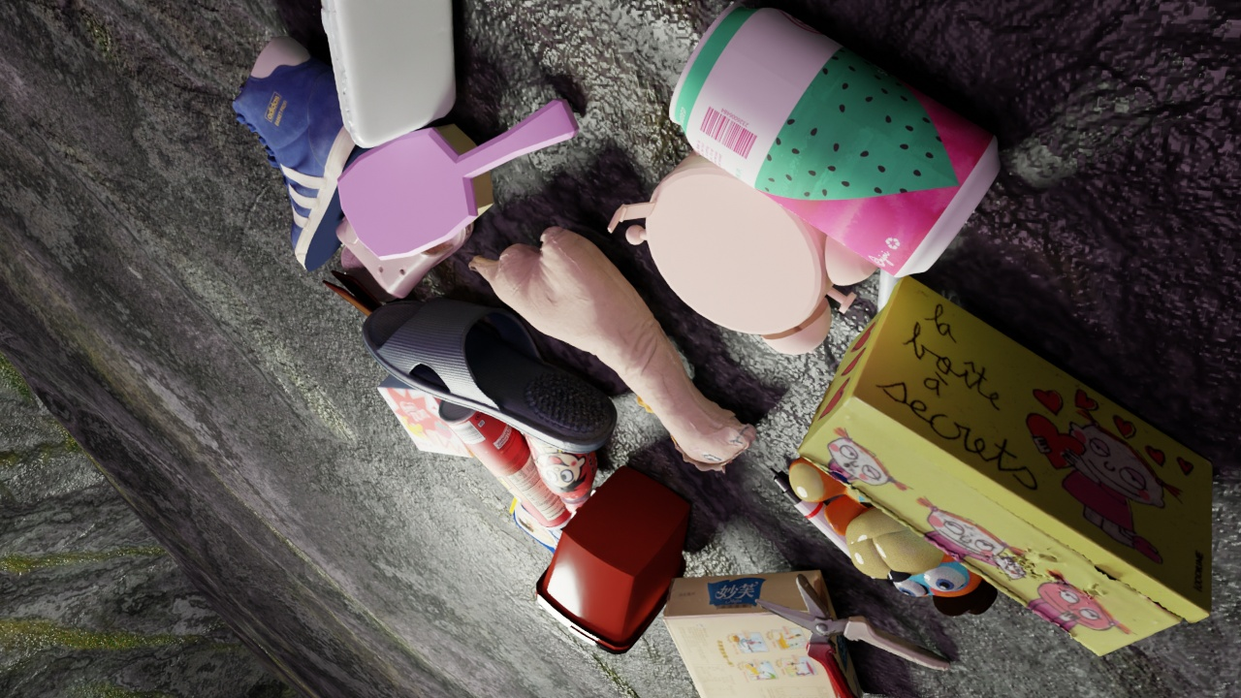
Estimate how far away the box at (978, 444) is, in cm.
53.5
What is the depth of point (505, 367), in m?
0.79
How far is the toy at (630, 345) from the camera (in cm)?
76.0
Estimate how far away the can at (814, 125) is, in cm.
49.0
